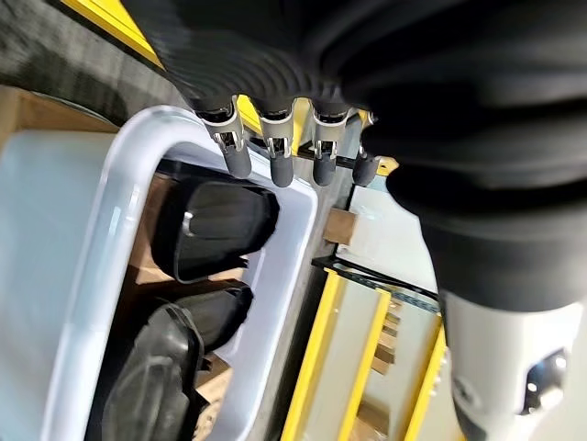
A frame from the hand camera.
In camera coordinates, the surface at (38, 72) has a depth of 47 centimetres.
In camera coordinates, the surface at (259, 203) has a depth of 48 centimetres.
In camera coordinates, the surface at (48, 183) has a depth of 28 centimetres.
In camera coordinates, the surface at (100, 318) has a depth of 21 centimetres.
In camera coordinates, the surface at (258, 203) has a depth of 48 centimetres.
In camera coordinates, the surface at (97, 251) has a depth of 21 centimetres.
